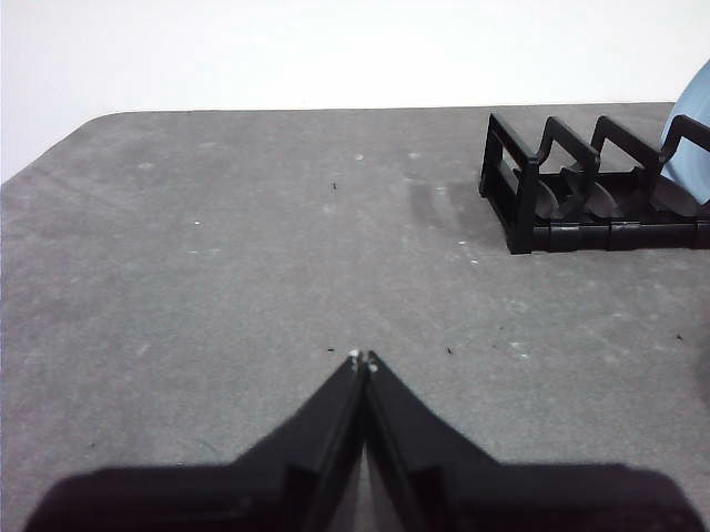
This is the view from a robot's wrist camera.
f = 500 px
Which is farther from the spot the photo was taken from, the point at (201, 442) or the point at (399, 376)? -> The point at (399, 376)
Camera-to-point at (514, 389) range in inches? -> 11.3 in
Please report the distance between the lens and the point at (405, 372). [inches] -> 11.8 in
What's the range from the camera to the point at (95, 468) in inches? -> 9.7 in
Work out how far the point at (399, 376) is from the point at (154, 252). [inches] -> 9.2 in
